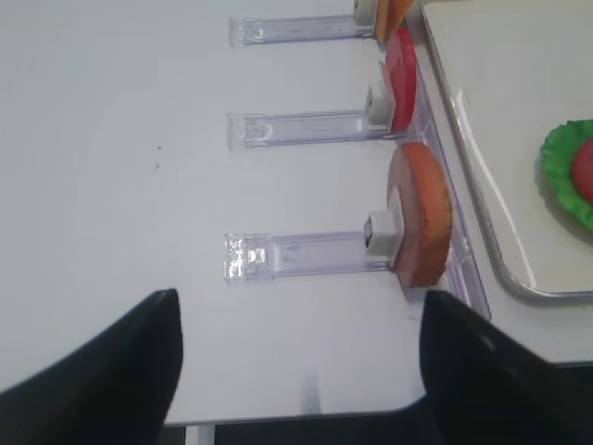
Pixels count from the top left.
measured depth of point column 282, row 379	29.8 cm.
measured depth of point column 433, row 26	48.3 cm.
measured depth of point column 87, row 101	43.8 cm.
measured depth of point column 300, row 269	34.0 cm.
